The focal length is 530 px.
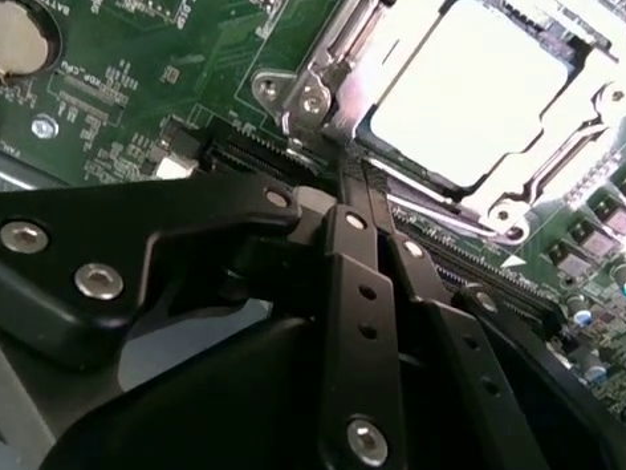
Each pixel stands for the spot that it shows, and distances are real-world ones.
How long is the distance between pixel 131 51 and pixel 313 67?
0.051 metres

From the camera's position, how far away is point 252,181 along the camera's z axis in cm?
11.3

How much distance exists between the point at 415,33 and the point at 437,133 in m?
0.028

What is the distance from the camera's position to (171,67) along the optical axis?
147mm

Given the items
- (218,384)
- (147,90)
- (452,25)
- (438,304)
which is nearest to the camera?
(218,384)

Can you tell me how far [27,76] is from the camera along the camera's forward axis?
5.63 inches

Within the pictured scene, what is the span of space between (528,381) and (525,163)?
0.246ft

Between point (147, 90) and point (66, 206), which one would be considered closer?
point (66, 206)

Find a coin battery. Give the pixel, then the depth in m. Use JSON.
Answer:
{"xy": [9, 37], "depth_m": 0.137}

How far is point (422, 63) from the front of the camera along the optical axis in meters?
0.136

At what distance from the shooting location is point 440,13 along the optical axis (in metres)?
0.130

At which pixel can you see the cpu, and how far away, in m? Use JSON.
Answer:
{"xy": [474, 92], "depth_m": 0.140}

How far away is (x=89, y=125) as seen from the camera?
0.158 m

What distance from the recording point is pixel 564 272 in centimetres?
18.6

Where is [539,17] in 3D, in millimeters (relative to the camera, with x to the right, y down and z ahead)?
(58, -56, 133)

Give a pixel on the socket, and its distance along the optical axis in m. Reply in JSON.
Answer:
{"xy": [328, 92], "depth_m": 0.144}

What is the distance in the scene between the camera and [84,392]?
69 mm

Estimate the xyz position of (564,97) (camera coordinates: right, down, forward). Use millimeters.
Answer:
(68, -37, 142)

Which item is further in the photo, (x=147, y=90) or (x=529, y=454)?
(x=147, y=90)

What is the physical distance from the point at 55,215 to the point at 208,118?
83 millimetres
